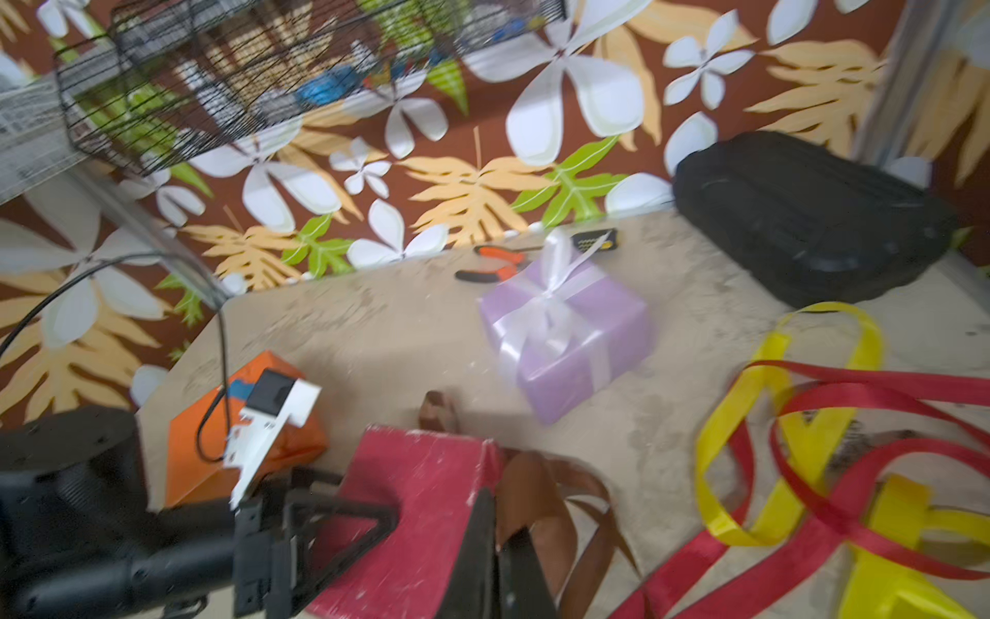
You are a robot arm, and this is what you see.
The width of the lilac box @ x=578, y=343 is 136 millimetres.
